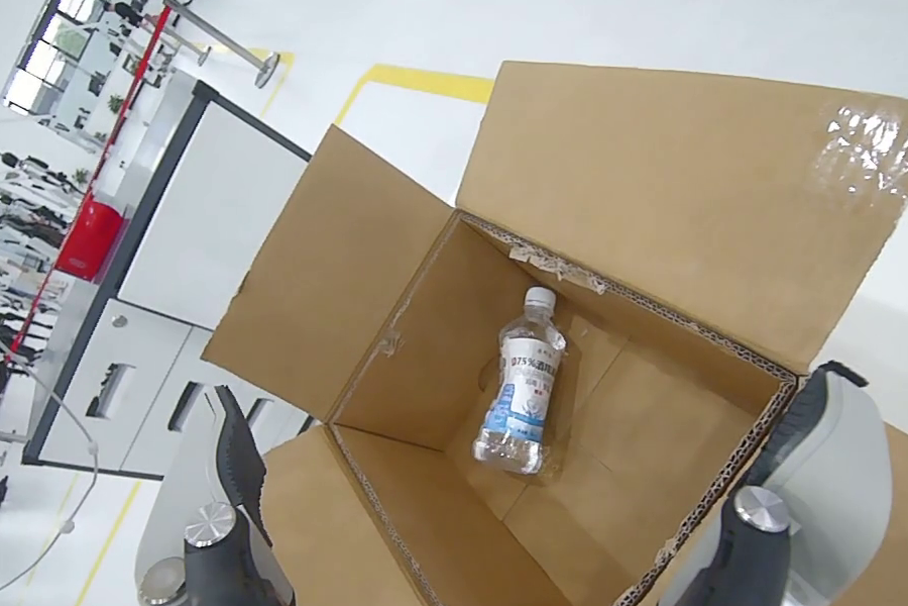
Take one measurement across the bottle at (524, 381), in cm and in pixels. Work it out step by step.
Actual span: about 16.9 cm
Edge pixels: (504, 469), (547, 289)
Span in pixels = sqrt((547 - 504)^2 + (469 - 289)^2) = 185 px
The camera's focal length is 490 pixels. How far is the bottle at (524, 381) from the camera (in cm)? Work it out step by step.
Distance from the camera = focal length * actual span / span in pixels = 490 * 16.9 / 185 = 44.8 cm
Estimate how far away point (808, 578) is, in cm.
8.0
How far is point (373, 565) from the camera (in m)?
0.334
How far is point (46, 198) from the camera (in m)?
4.375
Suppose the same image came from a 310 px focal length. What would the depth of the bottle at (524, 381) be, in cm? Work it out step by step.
Distance from the camera = focal length * actual span / span in pixels = 310 * 16.9 / 185 = 28.3 cm
